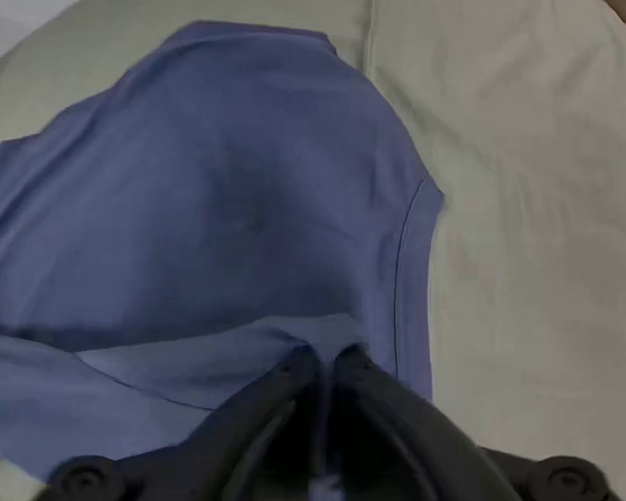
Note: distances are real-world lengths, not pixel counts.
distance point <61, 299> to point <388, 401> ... 25.1 centimetres.
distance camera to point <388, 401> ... 7.6 centimetres.
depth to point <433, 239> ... 18.3 centimetres.
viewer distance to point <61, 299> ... 21.0 centimetres.
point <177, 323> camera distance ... 18.5 centimetres.
